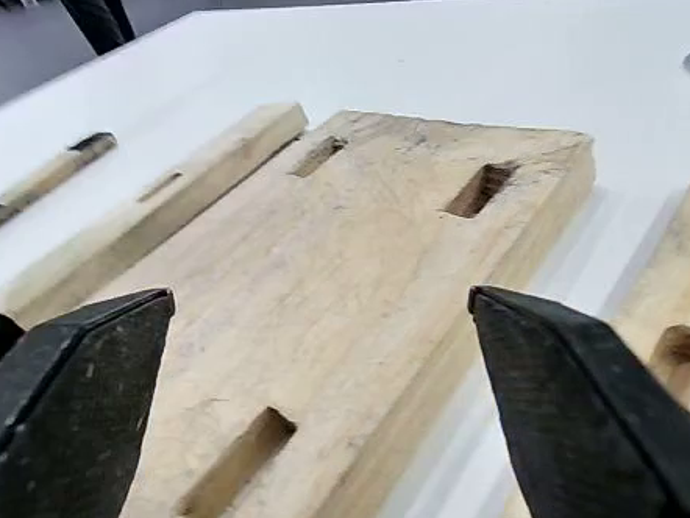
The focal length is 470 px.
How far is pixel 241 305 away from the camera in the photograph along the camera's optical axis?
17.6 centimetres

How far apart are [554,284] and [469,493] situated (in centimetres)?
8.8

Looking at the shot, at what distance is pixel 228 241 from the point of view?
0.21m

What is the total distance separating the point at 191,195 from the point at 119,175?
0.13 m

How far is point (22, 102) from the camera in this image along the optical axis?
587 millimetres

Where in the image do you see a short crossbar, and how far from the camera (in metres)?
[33, 180], 0.346 metres

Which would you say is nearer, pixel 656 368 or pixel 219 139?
pixel 656 368

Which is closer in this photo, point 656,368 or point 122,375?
point 122,375

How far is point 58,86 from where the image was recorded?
0.60 meters

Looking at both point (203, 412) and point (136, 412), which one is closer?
point (136, 412)

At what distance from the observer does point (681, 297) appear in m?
0.14

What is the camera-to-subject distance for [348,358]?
14.5 centimetres

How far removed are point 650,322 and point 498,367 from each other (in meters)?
0.08

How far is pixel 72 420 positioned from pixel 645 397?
0.07 meters

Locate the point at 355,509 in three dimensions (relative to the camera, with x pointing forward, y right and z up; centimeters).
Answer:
(12.4, 0.3, -6.7)

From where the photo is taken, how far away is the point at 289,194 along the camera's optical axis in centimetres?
22.7

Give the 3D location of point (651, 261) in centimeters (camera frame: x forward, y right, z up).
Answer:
(15.8, 9.9, -0.1)

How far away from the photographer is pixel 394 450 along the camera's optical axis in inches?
5.21
